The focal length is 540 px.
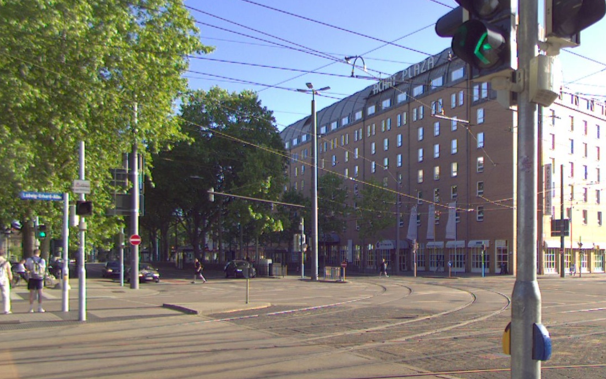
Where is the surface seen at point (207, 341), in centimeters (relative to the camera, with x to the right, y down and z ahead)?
(-182, 282, 1052)

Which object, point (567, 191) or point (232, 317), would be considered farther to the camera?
point (567, 191)

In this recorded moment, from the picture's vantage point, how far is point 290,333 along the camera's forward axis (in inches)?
449

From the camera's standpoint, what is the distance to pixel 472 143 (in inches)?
2488

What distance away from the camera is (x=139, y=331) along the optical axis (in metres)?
12.0

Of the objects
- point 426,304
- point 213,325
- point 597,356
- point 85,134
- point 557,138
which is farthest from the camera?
point 557,138

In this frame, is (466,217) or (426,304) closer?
(426,304)

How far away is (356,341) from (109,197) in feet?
85.0

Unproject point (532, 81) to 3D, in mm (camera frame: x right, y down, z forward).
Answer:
(1196, -543, 2763)

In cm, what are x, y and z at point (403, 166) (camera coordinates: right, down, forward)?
(1413, -302, 7509)

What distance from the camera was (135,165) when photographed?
33.5 metres

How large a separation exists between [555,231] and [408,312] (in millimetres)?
54024

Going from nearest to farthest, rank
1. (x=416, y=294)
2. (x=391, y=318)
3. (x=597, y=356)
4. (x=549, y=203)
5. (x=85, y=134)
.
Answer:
(x=597, y=356), (x=391, y=318), (x=416, y=294), (x=85, y=134), (x=549, y=203)

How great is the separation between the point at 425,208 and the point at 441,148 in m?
9.11

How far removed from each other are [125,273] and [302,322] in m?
33.1

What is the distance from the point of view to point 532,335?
34.7 feet

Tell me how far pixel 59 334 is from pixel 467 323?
9013 millimetres

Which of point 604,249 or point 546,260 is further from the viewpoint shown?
point 604,249

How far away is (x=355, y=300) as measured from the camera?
19038 millimetres

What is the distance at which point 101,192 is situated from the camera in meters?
30.6

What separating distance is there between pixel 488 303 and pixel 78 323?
40.0 ft

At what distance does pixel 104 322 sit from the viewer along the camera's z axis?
1383cm

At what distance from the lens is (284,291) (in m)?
24.2
